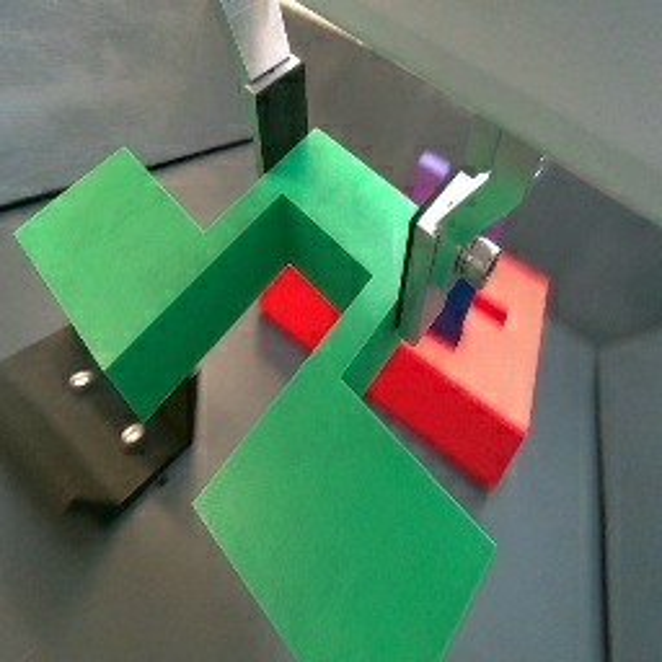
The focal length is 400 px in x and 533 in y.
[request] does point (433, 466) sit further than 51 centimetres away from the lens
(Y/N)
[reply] N
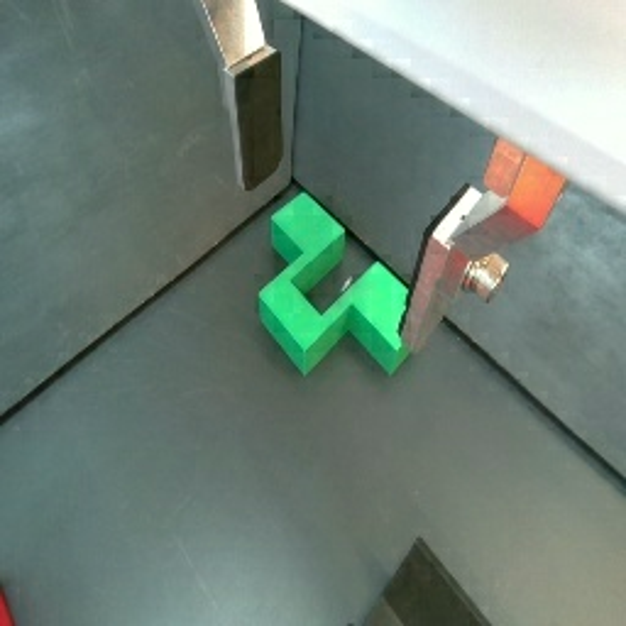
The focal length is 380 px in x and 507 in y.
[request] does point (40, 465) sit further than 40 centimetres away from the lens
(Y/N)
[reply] N
